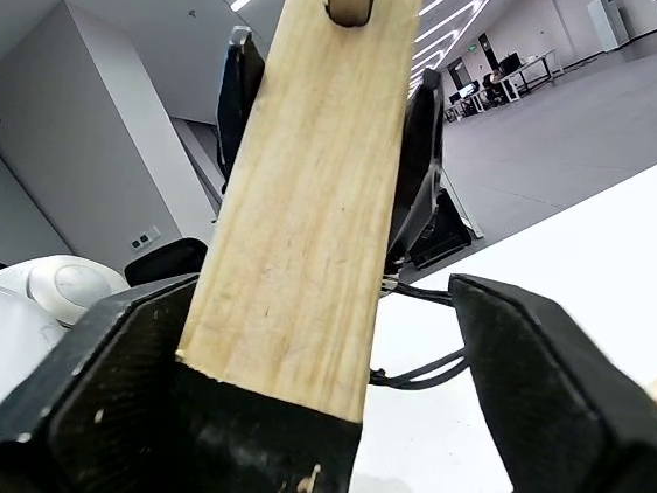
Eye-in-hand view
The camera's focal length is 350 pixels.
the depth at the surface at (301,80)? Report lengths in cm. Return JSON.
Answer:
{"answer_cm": 9.7}
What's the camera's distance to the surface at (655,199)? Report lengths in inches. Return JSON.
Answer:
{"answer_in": 19.0}
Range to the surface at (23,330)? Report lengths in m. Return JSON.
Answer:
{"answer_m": 0.191}
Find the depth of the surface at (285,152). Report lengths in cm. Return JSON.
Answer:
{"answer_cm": 9.0}
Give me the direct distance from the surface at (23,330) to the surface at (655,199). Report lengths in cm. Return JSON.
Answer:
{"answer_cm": 68.5}
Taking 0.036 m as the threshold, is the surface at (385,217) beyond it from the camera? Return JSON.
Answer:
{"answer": true}
